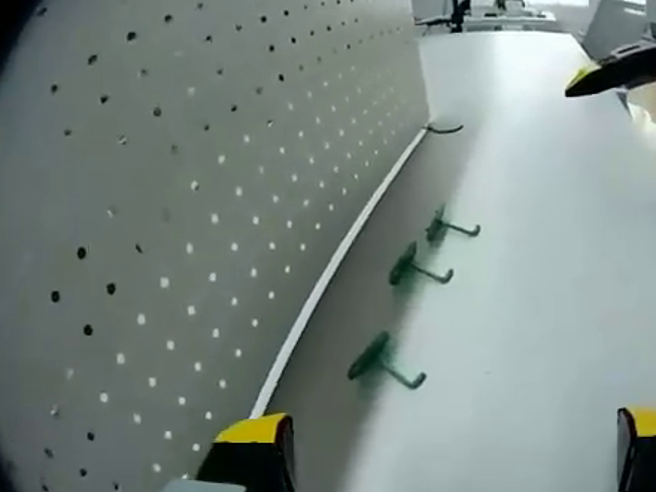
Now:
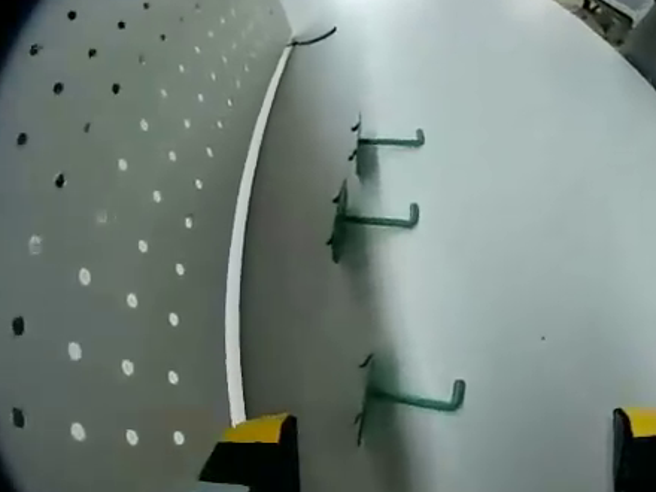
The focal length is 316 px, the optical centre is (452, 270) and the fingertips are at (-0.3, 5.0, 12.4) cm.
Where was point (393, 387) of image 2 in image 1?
[386, 359]
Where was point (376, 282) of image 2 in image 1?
[409, 303]
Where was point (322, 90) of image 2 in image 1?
[429, 178]
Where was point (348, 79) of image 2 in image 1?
[450, 176]
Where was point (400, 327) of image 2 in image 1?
[408, 330]
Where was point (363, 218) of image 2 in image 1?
[418, 267]
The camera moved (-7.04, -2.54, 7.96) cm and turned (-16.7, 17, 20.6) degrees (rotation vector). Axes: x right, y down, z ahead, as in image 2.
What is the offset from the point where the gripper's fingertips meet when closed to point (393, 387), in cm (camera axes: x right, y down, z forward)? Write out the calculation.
Same point in image 1: (386, 359)
Lens distortion: small
Corrected for the turn = (386, 359) rotated by (16.7, -17, -20.6) degrees = (309, 305)
Parallax in x = 309 - 393 = -84 px
Pixels from centre = 309 - 452 = -143 px
Depth = (focal length * move right - pixels from centre * move ahead) / parallax = (316 * (-7.04) - (-143) * 7.96) / (-84) = (-2224.64 - (-1138.28)) / (-84) = -1086.36 / (-84) = 12.9 cm
Right of the camera ~ -2.6 cm
Down from the camera ~ 5.1 cm
Offset = (right, down, depth) - fingertips = (-2.6, 5.1, 12.9) - (-0.3, 5.0, 12.4) = (-2.3, 0.1, 0.5) cm
Is that point where the fingertips would close? maybe
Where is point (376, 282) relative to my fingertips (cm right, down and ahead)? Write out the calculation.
Same point in image 1: (409, 303)
Lens distortion: small
Corrected for the turn = (409, 303) rotated by (16.7, -17, -20.6) degrees = (306, 243)
Parallax in x = 306 - 376 = -70 px
Pixels from centre = 306 - 452 = -146 px
Depth = (focal length * move right - pixels from centre * move ahead) / parallax = (316 * (-7.04) - (-146) * 7.96) / (-70) = (-2224.64 - (-1162.16)) / (-70) = -1062.48 / (-70) = 15.2 cm
Right of the camera = (x - centre x) * depth / focal length = (376 - 452) * 15.2 / 316 = -3.7 cm
Down from the camera = (y - centre y) * depth / focal length = (282 - 270) * 15.2 / 316 = 0.6 cm
Offset = (right, down, depth) - fingertips = (-3.7, 0.6, 15.2) - (-0.3, 5.0, 12.4) = (-3.4, -4.4, 2.8) cm
Is that point where the fingertips would close? no
